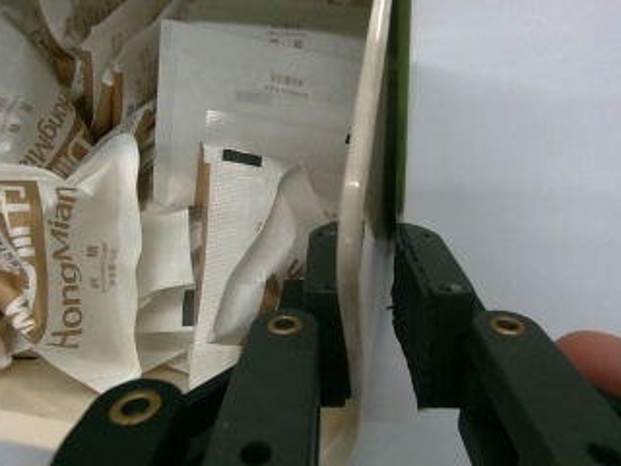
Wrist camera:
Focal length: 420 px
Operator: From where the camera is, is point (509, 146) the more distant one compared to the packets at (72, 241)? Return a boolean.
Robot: True
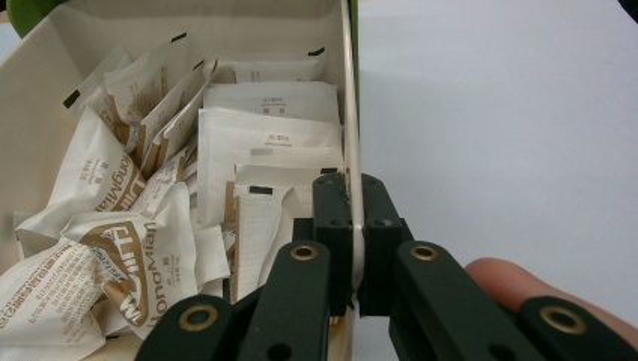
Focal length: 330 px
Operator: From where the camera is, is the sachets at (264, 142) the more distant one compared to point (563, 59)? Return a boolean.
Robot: False
